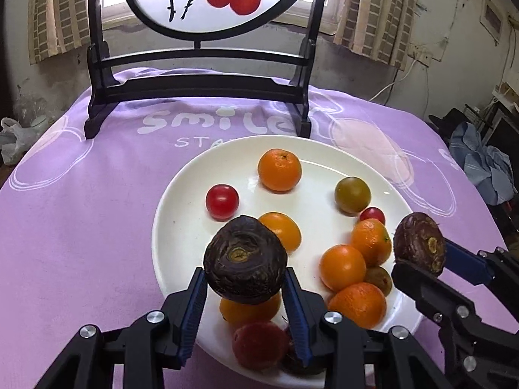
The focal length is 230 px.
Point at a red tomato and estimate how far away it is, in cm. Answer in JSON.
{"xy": [222, 201], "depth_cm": 19.6}
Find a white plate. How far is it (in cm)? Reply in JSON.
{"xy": [187, 180], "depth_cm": 20.9}
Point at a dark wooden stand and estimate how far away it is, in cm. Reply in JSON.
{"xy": [198, 83], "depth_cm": 32.3}
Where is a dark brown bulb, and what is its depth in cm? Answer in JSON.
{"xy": [246, 259], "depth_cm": 11.0}
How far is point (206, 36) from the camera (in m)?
0.254
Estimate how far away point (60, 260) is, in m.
0.164
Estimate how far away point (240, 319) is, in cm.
13.5
